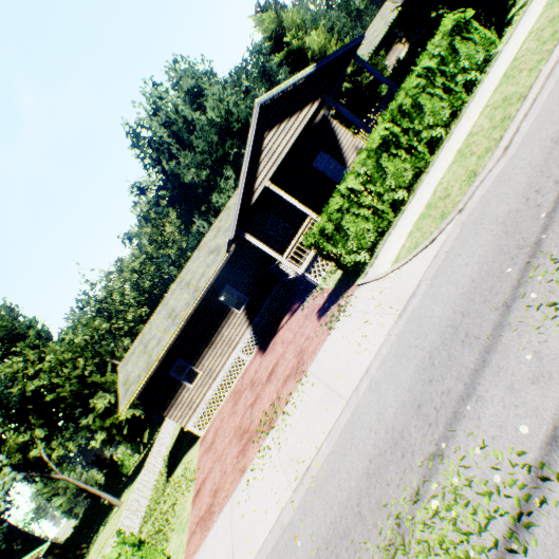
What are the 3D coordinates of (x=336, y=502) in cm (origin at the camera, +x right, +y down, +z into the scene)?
(92, 363, 538)

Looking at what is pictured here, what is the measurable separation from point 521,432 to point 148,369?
17145mm

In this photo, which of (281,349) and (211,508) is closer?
(211,508)

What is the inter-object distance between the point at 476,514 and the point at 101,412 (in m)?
43.8

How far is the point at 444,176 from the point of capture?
9501 mm

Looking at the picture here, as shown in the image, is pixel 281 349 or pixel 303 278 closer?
pixel 281 349

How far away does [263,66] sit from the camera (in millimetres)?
59129

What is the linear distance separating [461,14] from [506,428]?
14.7m

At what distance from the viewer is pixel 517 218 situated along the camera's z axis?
5.77 metres

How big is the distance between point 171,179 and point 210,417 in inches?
1912

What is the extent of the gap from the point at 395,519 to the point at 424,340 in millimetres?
2817

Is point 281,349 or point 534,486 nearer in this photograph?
point 534,486

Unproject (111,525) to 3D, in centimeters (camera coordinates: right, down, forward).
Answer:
(-1786, 2616, 3423)

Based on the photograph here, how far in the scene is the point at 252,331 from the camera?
1977 centimetres

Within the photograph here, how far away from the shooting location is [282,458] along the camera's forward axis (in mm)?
7924

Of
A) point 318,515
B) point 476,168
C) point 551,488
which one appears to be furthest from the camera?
point 476,168

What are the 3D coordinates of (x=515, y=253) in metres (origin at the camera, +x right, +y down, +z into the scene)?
(3.58, -0.39, 5.30)

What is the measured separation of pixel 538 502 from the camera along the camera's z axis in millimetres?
2985

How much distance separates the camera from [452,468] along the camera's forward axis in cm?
396

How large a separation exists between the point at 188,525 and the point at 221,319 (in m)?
10.2

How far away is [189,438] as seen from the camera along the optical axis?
885 inches

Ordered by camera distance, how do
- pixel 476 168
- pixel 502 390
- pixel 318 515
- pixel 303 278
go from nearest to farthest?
pixel 502 390
pixel 318 515
pixel 476 168
pixel 303 278

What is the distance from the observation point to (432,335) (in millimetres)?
5824
